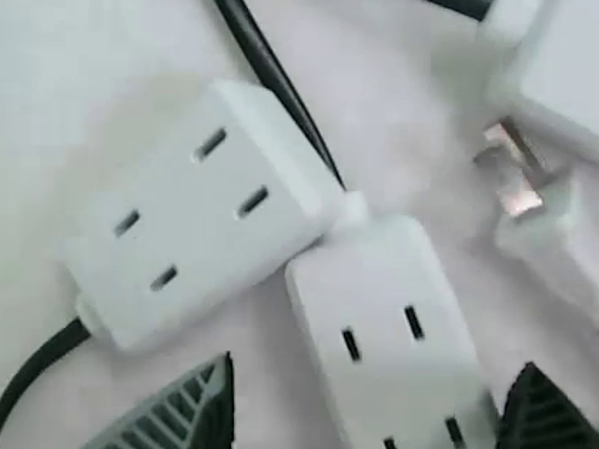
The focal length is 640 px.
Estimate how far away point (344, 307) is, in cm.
11.8
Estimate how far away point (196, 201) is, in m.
0.113
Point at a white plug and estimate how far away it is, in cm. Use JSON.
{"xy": [231, 194], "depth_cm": 11.1}
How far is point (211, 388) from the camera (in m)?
0.112
